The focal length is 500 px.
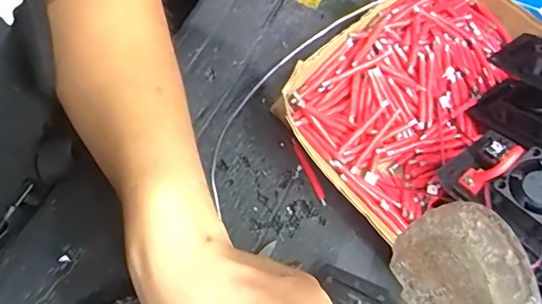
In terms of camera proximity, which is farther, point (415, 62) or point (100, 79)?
point (415, 62)

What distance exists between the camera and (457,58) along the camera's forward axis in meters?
0.401

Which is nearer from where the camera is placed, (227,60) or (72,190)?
(72,190)

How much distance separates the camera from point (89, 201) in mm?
352

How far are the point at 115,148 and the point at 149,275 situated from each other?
7.6cm

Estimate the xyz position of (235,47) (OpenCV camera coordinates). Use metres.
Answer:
(-0.030, -0.089, 0.426)

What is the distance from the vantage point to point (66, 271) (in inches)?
13.13

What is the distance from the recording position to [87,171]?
358mm

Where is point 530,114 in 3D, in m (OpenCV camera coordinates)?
(0.175, -0.025, 0.337)

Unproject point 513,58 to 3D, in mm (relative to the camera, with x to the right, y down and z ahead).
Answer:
(163, -63, 335)

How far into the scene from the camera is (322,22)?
444mm

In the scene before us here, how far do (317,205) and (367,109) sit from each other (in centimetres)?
8.4

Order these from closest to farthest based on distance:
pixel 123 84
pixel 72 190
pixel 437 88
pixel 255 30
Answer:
1. pixel 123 84
2. pixel 72 190
3. pixel 437 88
4. pixel 255 30

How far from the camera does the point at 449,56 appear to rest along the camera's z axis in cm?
40.0

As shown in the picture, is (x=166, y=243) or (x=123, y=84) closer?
(x=166, y=243)

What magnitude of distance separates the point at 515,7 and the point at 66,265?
0.417 meters

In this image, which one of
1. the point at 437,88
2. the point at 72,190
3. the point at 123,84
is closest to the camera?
the point at 123,84

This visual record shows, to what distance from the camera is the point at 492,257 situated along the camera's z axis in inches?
7.80

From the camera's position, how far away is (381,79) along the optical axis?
388 millimetres

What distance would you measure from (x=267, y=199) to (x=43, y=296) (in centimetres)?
16.2

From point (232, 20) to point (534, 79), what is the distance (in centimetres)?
24.5

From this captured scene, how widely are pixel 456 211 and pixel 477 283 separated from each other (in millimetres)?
42

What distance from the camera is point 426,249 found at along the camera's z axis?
27.8 centimetres
